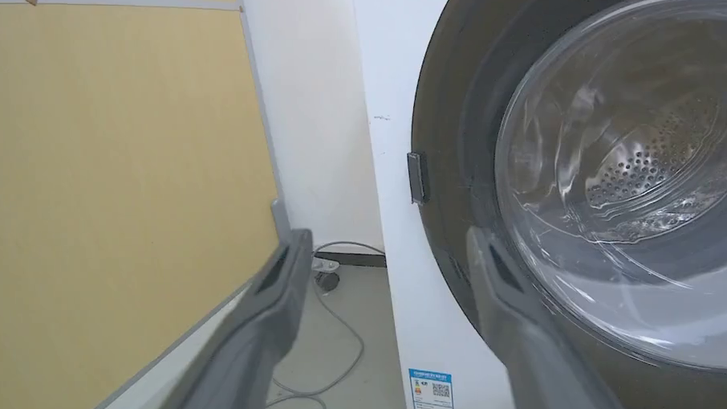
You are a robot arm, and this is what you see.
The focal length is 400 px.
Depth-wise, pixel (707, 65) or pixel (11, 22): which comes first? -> pixel (707, 65)
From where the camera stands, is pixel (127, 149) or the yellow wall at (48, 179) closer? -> the yellow wall at (48, 179)
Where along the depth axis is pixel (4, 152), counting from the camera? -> about 64.5 centimetres
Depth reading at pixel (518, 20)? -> about 36.6 centimetres
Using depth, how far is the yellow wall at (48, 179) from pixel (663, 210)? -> about 92.5 centimetres
